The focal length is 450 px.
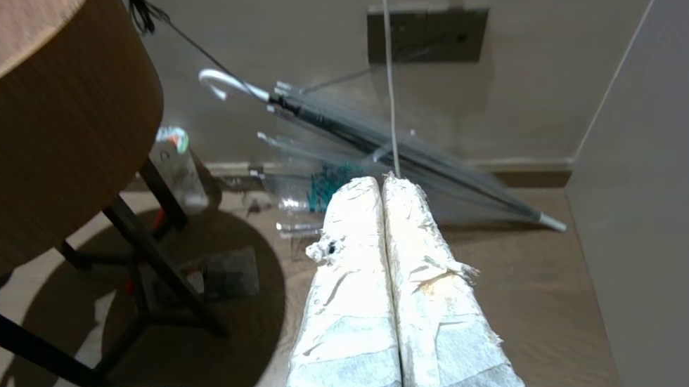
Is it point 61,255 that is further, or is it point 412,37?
point 61,255

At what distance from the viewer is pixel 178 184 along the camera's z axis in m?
0.941

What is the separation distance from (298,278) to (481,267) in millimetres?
348

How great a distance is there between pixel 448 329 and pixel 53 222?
436 millimetres

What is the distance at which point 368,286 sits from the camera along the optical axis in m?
0.078

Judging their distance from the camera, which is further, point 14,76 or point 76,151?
point 76,151

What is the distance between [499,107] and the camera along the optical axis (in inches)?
32.20

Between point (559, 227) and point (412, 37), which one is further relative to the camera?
point (559, 227)

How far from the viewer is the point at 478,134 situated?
0.876 m

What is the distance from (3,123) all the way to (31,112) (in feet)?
0.070

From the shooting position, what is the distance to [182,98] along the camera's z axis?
83.4cm

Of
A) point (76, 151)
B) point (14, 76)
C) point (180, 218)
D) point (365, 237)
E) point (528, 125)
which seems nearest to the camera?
point (365, 237)

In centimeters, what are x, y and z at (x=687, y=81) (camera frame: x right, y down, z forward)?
(42.1, -13.8, 56.2)

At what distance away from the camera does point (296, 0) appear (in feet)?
2.194

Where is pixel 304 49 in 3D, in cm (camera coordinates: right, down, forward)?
(-6.4, -22.9, 73.4)

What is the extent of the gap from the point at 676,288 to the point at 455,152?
0.448 meters

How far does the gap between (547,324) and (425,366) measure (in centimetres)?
81.8

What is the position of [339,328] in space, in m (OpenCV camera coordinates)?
(-0.001, 0.022, 0.072)

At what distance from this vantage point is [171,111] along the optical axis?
2.823 ft

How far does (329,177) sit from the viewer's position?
0.781 m

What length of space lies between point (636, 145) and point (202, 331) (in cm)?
78.3

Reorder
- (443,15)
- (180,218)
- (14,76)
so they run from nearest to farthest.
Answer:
1. (14,76)
2. (443,15)
3. (180,218)

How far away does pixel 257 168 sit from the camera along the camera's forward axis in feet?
3.222
